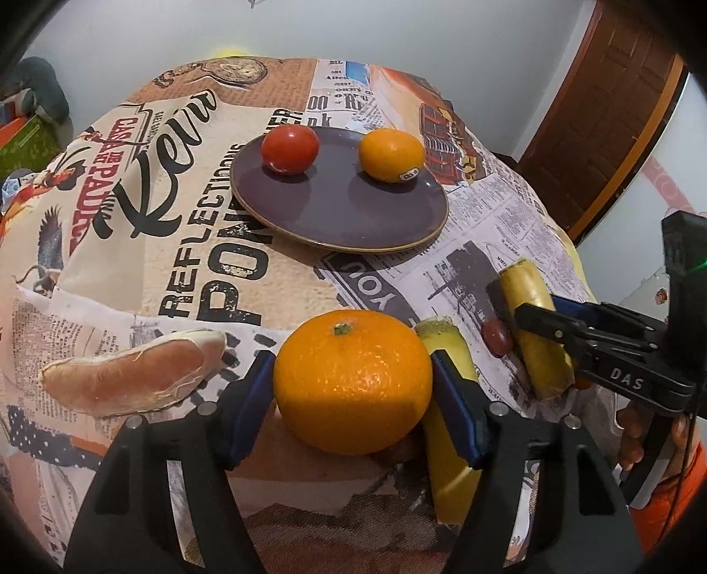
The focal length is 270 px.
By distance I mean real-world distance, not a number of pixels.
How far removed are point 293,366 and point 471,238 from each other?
0.21 m

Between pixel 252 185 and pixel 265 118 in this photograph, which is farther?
pixel 265 118

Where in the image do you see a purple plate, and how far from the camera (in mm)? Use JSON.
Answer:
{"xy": [340, 208], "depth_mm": 213}

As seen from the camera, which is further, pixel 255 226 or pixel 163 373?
pixel 255 226

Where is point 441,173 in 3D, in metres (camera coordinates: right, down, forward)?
(0.105, -0.133, 0.295)

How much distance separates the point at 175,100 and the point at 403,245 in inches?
15.53

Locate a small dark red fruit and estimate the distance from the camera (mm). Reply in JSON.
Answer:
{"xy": [497, 338], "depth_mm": 172}

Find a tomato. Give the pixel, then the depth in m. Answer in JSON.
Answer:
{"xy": [290, 149], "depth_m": 0.197}

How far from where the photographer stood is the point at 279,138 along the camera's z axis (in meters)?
0.19

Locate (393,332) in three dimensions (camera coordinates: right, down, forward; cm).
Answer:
(1.5, 1.9, 10.4)

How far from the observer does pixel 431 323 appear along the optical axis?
14.2 centimetres

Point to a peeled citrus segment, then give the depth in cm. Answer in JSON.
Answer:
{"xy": [133, 375], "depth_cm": 8.9}

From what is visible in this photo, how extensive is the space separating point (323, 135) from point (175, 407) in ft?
0.94

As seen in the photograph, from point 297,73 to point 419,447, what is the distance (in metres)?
0.58

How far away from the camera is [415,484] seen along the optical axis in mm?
104

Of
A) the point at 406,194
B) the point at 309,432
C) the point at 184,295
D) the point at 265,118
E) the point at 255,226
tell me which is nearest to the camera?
the point at 309,432

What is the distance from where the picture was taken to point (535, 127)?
1.49 meters

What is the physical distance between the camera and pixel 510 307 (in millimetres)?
179

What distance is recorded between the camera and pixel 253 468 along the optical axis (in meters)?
0.10

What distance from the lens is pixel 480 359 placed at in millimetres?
165

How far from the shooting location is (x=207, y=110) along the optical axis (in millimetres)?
262

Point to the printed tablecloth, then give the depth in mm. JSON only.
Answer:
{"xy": [133, 274], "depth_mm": 144}
